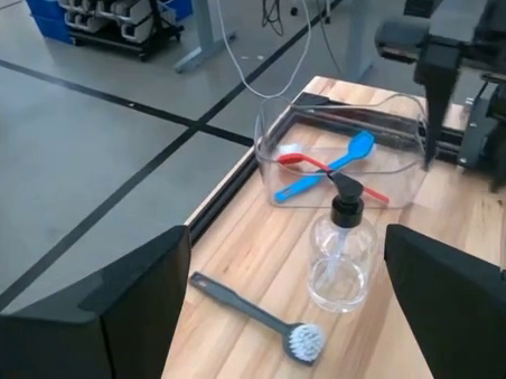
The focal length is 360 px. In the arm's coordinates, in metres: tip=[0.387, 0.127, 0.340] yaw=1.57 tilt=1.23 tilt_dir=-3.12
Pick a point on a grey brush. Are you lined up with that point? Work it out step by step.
Grey brush: at (303, 338)
Where the gripper would land if lowered vertically: below the image
Gap right in the image ≈ 0.020 m
Gap up in the image ≈ 0.120 m
Image right, in the arm's axes = (cos(yaw), sin(yaw)) = (cos(1.57), sin(1.57)) = (0.001, 1.000)
Image up, in the arm's axes = (-sin(yaw), cos(yaw)) = (-1.000, 0.001)
Move = gap right · image right + gap up · image up = 0.020 · (0.001, 1.000) + 0.120 · (-1.000, 0.001) = (-0.120, 0.020) m
New position = tip + move = (0.387, 0.127) + (-0.120, 0.020) = (0.267, 0.147) m
Distance to move = √((-0.120)² + 0.020²) = 0.122 m
Lined up (within 0.02 m)? 0.122 ≥ 0.02, so no
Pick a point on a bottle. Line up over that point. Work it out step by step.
Bottle: at (343, 235)
Where the gripper would land if lowered vertically: below the image
Gap right in the image ≈ 0.063 m
Gap up in the image ≈ 0.173 m
Image right, in the arm's axes = (cos(yaw), sin(yaw)) = (cos(1.57), sin(1.57)) = (0.001, 1.000)
Image up, in the arm's axes = (-sin(yaw), cos(yaw)) = (-1.000, 0.001)
Move = gap right · image right + gap up · image up = 0.063 · (0.001, 1.000) + 0.173 · (-1.000, 0.001) = (-0.173, 0.063) m
New position = tip + move = (0.387, 0.127) + (-0.173, 0.063) = (0.214, 0.190) m
Distance to move = √((-0.173)² + 0.063²) = 0.184 m
Lined up to begin with (within 0.02 m)? 0.184 ≥ 0.02, so no
